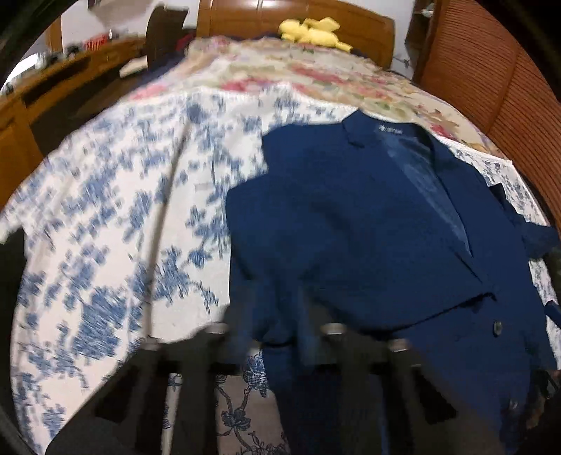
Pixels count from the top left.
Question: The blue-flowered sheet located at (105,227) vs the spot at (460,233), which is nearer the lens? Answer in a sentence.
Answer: From the camera's viewpoint, the closer of the blue-flowered sheet located at (105,227) and the spot at (460,233) is the blue-flowered sheet located at (105,227).

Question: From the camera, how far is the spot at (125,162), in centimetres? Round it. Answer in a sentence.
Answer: The spot at (125,162) sits 20 cm from the camera.

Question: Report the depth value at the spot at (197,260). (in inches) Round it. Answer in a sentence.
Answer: In this image, the depth of the spot at (197,260) is roughly 6 in.

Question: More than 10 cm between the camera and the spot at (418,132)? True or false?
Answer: True.

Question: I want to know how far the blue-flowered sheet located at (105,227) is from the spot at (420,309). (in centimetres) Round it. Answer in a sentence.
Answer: Measured point to point, the blue-flowered sheet located at (105,227) and the spot at (420,309) are 27 cm apart.

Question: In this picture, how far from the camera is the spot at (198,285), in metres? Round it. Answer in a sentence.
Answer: The depth of the spot at (198,285) is 0.14 m.

